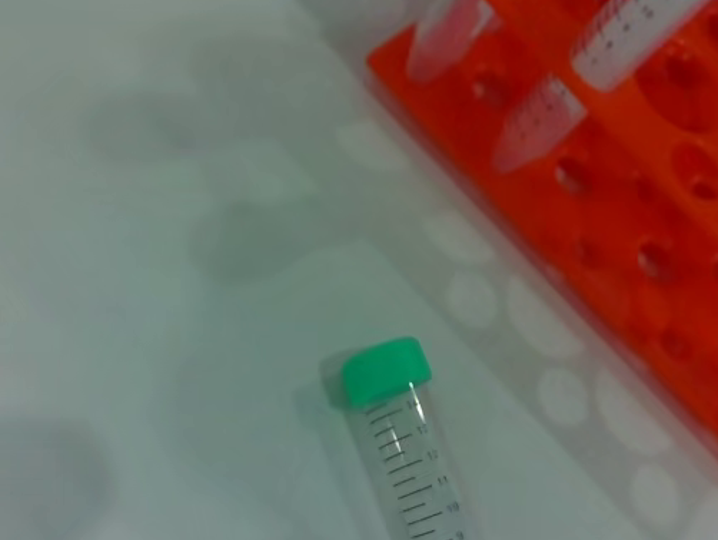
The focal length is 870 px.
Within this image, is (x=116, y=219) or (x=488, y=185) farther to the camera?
(x=488, y=185)

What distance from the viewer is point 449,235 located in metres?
0.236

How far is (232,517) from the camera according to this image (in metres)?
0.182

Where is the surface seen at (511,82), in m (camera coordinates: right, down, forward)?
(0.044, -0.054, 0.255)

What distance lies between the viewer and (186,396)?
0.188 metres

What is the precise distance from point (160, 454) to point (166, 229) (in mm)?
52

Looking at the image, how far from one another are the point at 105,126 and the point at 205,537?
9.7cm

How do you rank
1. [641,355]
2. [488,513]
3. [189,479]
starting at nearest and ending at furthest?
[189,479] → [488,513] → [641,355]

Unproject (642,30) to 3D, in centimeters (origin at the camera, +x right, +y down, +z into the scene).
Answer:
(6.1, -5.2, 19.3)

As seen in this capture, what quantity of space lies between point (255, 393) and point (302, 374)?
0.013m

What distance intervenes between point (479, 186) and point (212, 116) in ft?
0.245

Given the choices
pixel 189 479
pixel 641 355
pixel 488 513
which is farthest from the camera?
pixel 641 355

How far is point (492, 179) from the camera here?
241mm

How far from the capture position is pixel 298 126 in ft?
0.753

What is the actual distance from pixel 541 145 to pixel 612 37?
0.037 m

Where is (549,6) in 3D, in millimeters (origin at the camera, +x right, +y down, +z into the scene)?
(45, -63, 212)

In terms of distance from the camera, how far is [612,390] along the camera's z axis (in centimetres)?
23.8

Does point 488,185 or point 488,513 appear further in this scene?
point 488,185

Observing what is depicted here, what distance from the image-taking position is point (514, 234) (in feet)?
0.806

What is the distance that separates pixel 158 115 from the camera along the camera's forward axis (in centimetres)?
21.3

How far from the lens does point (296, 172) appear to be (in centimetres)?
22.4

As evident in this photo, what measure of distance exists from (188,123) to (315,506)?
0.097 metres

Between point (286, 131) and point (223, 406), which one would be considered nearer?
point (223, 406)
